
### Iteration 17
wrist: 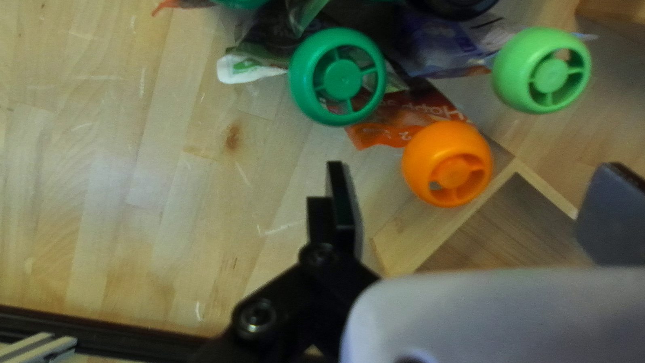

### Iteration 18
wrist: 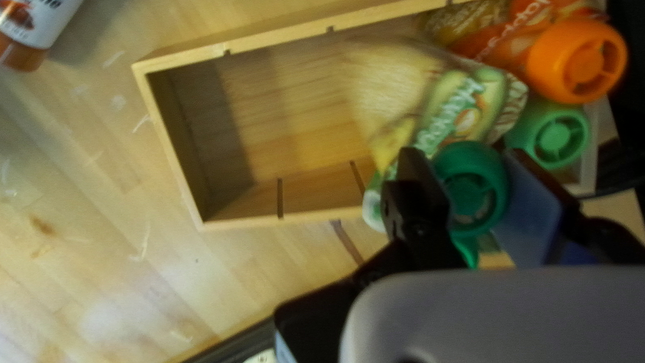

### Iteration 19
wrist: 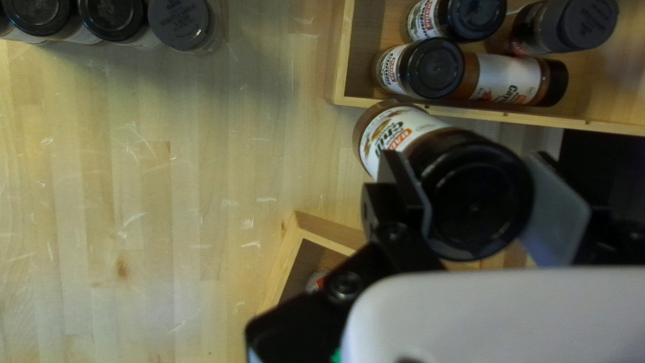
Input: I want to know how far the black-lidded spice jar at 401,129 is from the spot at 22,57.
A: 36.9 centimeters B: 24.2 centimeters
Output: A: 36.9 centimeters
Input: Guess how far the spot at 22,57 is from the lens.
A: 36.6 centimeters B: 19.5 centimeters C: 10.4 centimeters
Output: A: 36.6 centimeters
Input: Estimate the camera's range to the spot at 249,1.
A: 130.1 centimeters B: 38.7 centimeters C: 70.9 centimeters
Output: B: 38.7 centimeters
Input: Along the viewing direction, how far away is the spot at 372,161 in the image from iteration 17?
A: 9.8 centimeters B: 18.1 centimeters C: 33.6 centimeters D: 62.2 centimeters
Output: C: 33.6 centimeters
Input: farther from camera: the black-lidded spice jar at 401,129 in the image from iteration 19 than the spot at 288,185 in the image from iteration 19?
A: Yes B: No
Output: B: No
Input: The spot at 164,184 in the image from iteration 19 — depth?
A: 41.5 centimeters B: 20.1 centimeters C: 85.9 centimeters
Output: A: 41.5 centimeters
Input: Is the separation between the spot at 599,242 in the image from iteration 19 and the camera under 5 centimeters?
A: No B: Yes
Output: A: No
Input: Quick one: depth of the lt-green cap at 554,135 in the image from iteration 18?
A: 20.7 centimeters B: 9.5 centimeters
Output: A: 20.7 centimeters
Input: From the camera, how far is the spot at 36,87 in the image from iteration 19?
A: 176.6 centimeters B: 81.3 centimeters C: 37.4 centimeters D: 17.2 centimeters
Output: C: 37.4 centimeters
